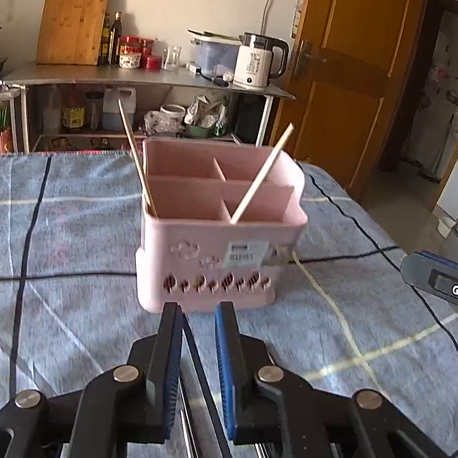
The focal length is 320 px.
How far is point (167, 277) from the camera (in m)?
0.294
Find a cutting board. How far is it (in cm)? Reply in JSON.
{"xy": [75, 3], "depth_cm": 113.7}
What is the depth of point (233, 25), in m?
1.435
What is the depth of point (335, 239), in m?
0.458
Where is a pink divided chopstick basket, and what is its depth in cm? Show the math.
Location: (195, 260)
Endpoints: (142, 224), (302, 231)
Span in pixels = √((302 - 142)² + (231 - 224)²) = 160 px
Actual span ≈ 14.2 cm
Depth = focal length × actual span / span in pixels = 320 × 14.2 / 160 = 28.4 cm
